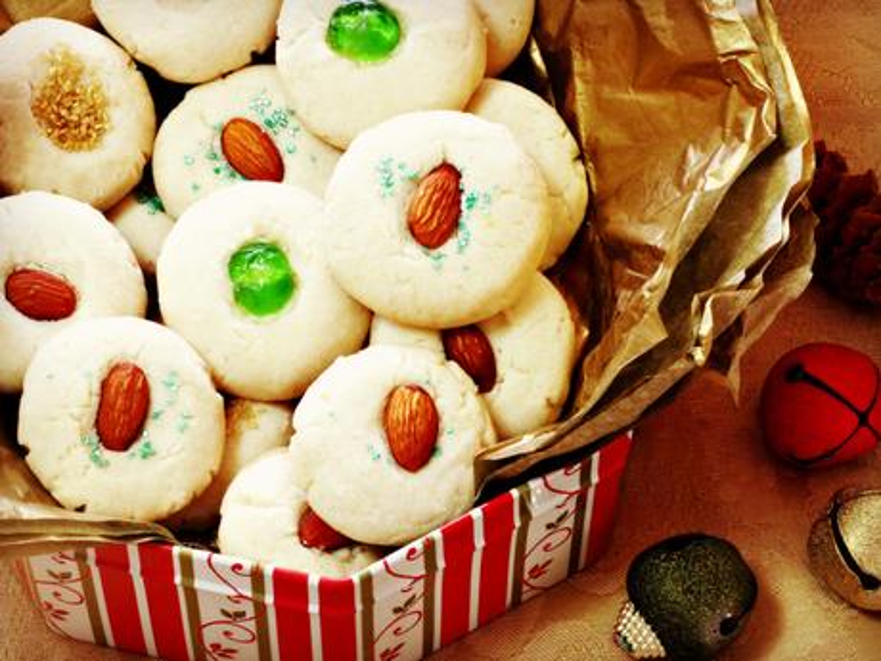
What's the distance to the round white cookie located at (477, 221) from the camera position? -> 48.0 cm
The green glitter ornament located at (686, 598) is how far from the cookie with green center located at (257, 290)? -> 14.1 cm
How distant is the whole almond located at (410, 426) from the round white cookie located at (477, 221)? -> 5.6 cm
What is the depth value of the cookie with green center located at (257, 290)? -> 48.9 cm
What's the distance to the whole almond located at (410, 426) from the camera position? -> 46.7 cm
